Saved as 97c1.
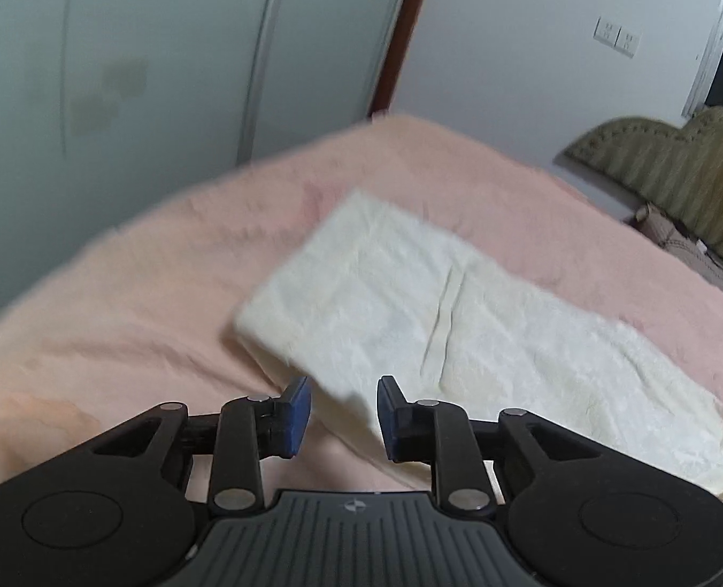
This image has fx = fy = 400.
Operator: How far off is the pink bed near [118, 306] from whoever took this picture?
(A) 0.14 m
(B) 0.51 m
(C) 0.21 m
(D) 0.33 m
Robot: (C)
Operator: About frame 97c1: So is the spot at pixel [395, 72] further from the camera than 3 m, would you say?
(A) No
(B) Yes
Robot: (A)
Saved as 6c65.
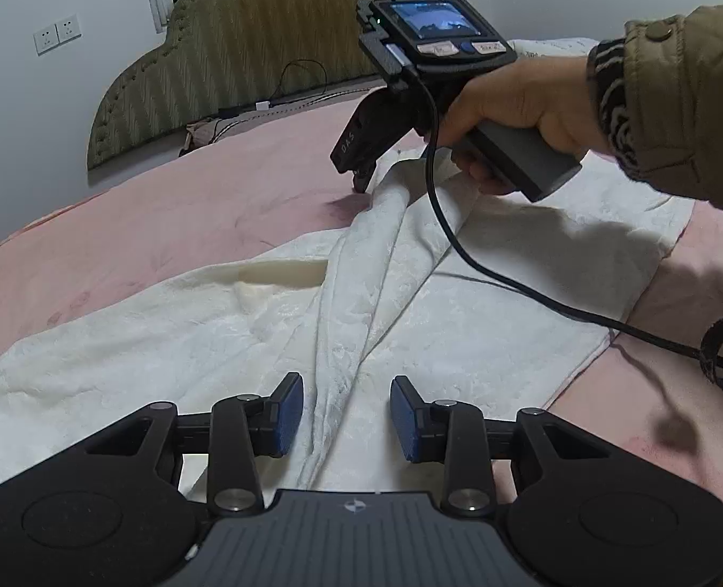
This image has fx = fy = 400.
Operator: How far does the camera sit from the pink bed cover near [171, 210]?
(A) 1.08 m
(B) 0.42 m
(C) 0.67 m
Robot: (B)
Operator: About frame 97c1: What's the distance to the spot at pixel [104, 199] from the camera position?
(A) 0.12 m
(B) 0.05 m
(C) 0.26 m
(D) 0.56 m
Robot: (D)
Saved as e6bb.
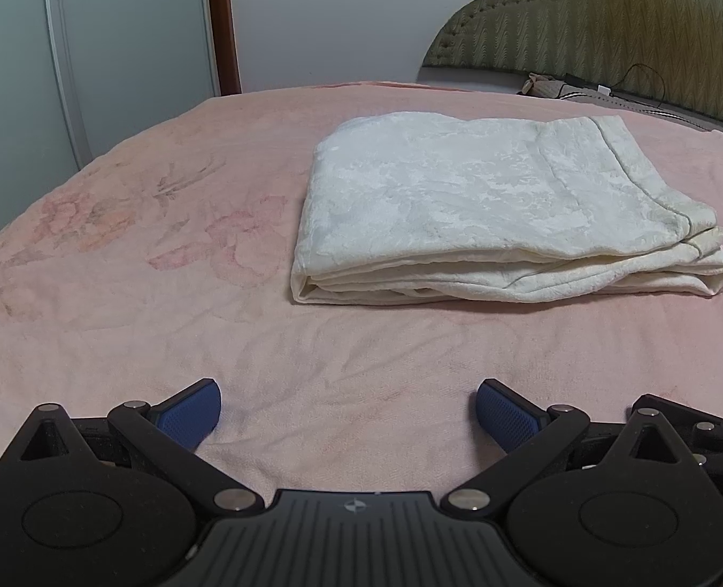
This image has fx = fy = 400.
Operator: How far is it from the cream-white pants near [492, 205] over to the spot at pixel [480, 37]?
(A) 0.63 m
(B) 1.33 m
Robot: (B)
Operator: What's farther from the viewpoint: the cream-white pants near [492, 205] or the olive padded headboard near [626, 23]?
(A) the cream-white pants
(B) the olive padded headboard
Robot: (B)
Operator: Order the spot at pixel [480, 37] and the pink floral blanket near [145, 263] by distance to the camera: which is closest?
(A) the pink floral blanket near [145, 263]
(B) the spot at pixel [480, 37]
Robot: (A)
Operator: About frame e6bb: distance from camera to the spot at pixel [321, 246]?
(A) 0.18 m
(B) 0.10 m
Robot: (A)
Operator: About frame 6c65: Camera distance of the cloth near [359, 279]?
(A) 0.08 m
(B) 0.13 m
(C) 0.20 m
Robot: (C)
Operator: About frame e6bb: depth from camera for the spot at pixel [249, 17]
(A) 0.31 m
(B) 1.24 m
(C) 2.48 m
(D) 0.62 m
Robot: (B)
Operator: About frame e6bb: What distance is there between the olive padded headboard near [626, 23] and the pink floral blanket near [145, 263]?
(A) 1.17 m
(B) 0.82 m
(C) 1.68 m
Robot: (C)
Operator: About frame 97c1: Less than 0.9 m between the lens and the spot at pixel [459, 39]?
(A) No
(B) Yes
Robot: (A)
